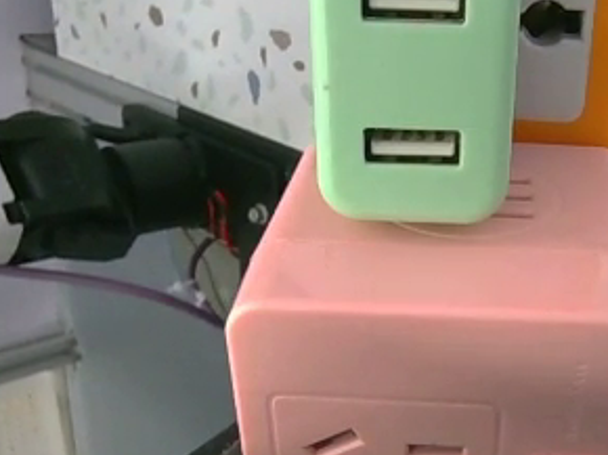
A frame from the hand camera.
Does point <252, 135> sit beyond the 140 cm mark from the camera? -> No
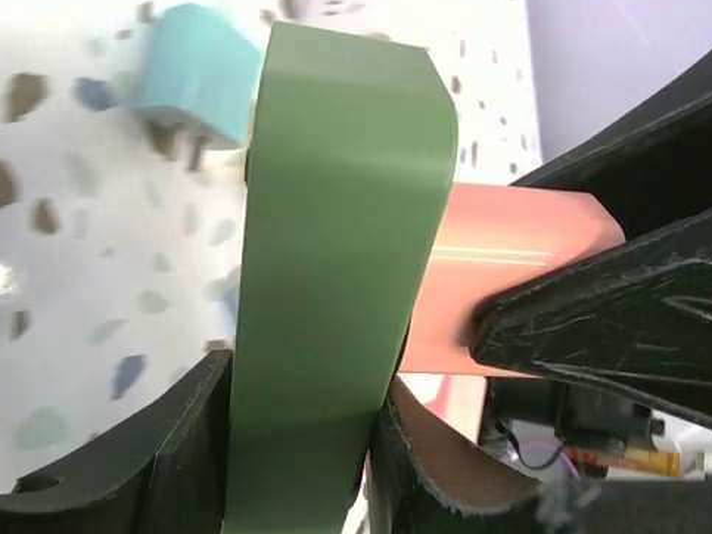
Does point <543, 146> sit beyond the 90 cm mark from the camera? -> No
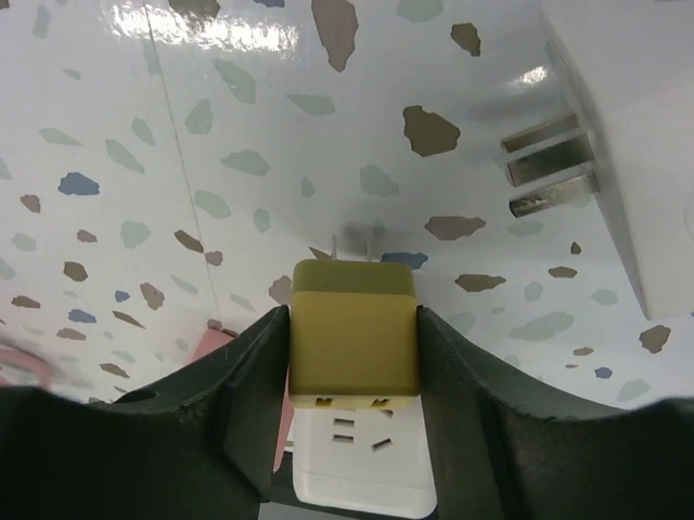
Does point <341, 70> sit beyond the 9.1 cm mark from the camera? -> Yes
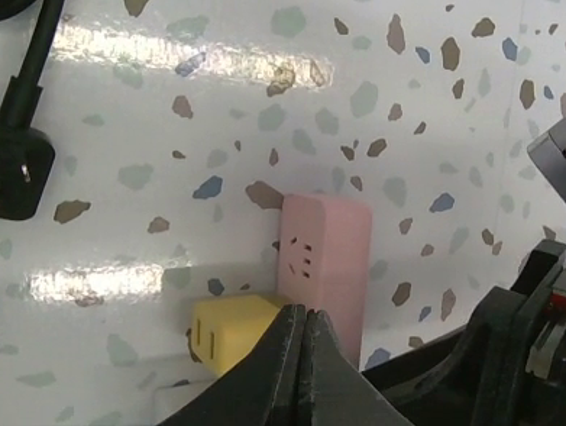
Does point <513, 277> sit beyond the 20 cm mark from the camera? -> Yes
